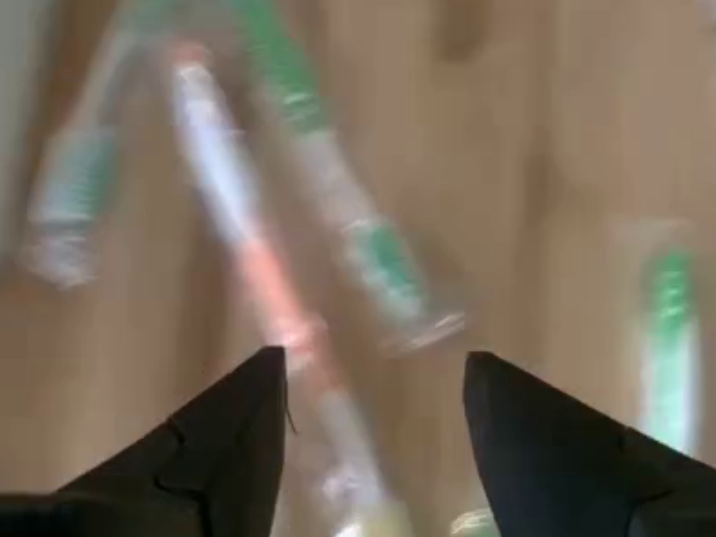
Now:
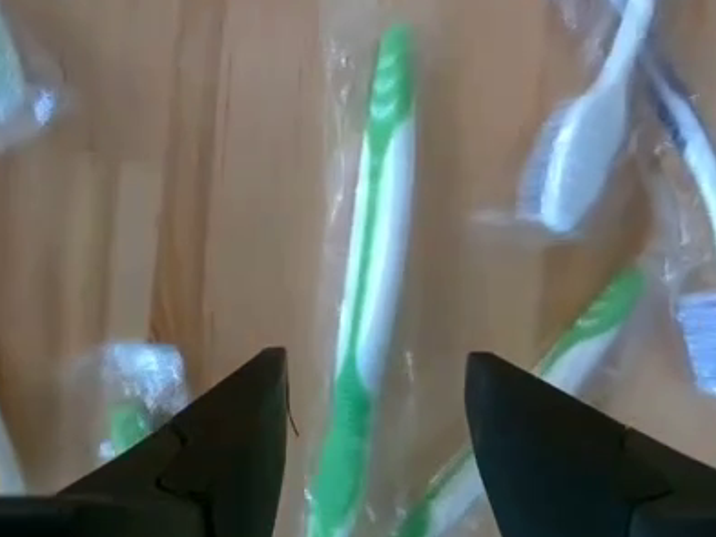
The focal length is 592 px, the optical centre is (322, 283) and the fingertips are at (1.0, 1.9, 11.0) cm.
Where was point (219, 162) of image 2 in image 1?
[554, 358]
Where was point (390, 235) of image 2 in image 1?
[685, 404]
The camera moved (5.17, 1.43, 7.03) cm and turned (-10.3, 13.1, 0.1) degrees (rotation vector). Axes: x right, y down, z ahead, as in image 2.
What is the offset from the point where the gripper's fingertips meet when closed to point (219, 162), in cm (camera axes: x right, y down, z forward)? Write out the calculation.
Same point in image 1: (554, 358)
Lens distortion: small
Without the rotation = (554, 358) rotated by (10.3, -13.1, -0.1) degrees = (407, 249)
Shift in x = 407 - 219 = 188 px
Pixels from centre = 407 - 322 = 85 px
Depth = (focal length × move right - pixels from centre × move ahead) / shift = (592 × 5.17 - 85 × 7.03) / 188 = (3060.64 - 597.55) / 188 = 2463.09 / 188 = 13.1 cm
Right of the camera = (x - centre x) × depth / focal length = (219 - 322) × 13.1 / 592 = -2.3 cm
Down from the camera = (y - centre y) × depth / focal length = (162 - 283) × 13.1 / 592 = -2.7 cm
From the fingertips = (right, down, depth) - fingertips = (-2.3, -2.7, 13.1) - (1.0, 1.9, 11.0) = (-3.3, -4.6, 2.1) cm
Between the fingers? no
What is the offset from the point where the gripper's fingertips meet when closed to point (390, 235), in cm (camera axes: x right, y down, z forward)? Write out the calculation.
Same point in image 1: (685, 404)
Lens distortion: small
Without the rotation = (685, 404) rotated by (10.3, -13.1, -0.1) degrees = (514, 288)
Shift in x = 514 - 390 = 124 px
Pixels from centre = 514 - 322 = 192 px
Depth = (focal length × move right - pixels from centre × move ahead) / shift = (592 × 5.17 - 192 × 7.03) / 124 = (3060.64 - 1349.76) / 124 = 1710.88 / 124 = 13.8 cm
Right of the camera = (x - centre x) × depth / focal length = (390 - 322) × 13.8 / 592 = 1.6 cm
Down from the camera = (y - centre y) × depth / focal length = (235 - 283) × 13.8 / 592 = -1.1 cm
From the fingertips = (right, down, depth) - fingertips = (1.6, -1.1, 13.8) - (1.0, 1.9, 11.0) = (0.6, -3.0, 2.8) cm
Between the fingers? no
